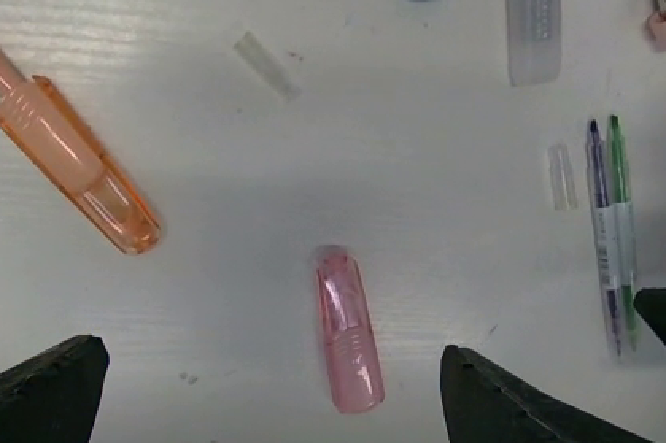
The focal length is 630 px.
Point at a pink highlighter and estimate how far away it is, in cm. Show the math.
Position in the image: (350, 329)
Edges: (329, 247), (362, 412)
Size in the image = √((362 − 329)² + (412 − 247)²) = 168 px
Actual size ≈ 8.8 cm
Distance from the camera = focal length × actual size ÷ size in the image = 630 × 8.8 ÷ 168 = 33.0 cm
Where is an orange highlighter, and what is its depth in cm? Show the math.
Position in the image: (64, 143)
Edges: (29, 157), (76, 112)
Size in the image = √((76 − 29)² + (157 − 112)²) = 65 px
Actual size ≈ 2.7 cm
Distance from the camera = focal length × actual size ÷ size in the image = 630 × 2.7 ÷ 65 = 26.2 cm
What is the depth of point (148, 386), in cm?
30.8
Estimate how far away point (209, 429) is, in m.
0.323
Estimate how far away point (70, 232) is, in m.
0.277
